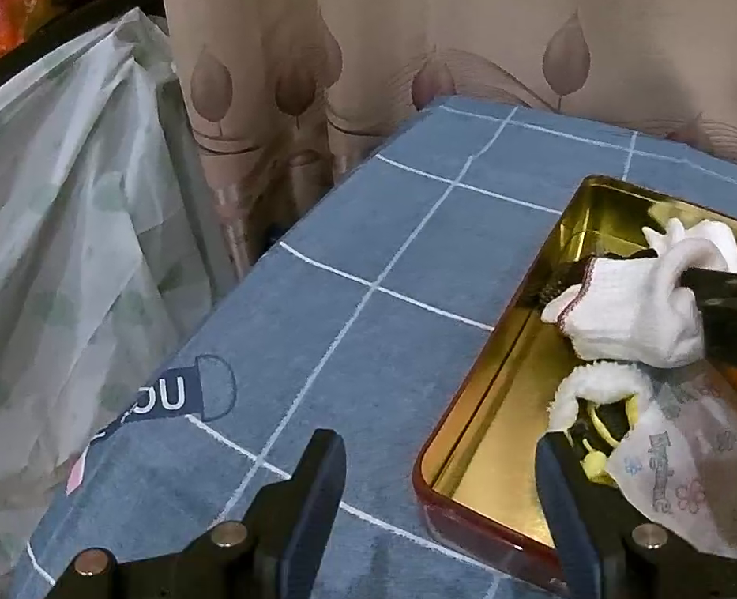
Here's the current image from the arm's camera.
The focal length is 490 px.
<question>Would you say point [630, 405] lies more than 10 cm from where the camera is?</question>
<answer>Yes.</answer>
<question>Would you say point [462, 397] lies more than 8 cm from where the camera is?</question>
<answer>Yes.</answer>
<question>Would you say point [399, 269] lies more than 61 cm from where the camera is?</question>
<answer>No.</answer>
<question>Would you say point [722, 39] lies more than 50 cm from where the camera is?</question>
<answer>No.</answer>
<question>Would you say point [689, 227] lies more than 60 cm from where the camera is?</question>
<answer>No.</answer>
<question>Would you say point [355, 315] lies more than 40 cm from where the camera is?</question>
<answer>No.</answer>
